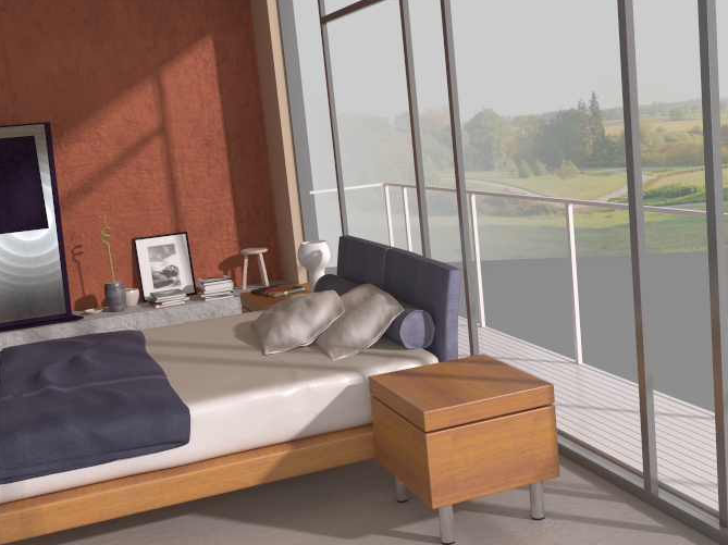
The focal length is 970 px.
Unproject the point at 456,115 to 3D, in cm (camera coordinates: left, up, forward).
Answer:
(-50, 85, 524)

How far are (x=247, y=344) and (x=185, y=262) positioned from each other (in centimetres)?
369

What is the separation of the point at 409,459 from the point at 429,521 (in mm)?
340

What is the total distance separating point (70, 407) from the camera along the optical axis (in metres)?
4.08

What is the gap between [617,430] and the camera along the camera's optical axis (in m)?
4.58

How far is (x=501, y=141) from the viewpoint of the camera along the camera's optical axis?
24.6 metres

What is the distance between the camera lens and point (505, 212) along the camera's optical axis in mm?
24885

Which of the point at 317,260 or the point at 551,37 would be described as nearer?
the point at 317,260

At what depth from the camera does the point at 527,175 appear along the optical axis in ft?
80.5

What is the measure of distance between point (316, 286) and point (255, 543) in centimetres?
215

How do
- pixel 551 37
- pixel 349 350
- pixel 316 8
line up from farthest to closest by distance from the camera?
pixel 316 8, pixel 551 37, pixel 349 350

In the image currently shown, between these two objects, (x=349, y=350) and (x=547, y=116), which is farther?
(x=547, y=116)

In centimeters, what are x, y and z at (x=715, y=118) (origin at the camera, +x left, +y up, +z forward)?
(-121, 53, 325)

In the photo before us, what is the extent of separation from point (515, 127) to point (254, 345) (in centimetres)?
2031

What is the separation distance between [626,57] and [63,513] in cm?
280

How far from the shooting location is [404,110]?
25.3m

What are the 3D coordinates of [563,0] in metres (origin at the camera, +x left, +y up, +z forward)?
(-4.89, 6.68, 23.43)

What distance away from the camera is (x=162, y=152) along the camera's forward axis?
27.8 feet

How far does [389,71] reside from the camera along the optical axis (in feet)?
83.0

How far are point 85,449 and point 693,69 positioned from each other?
21528mm

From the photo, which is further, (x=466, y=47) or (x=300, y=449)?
(x=466, y=47)

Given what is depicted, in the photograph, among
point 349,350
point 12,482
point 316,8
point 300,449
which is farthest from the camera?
point 316,8

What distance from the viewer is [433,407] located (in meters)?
3.65
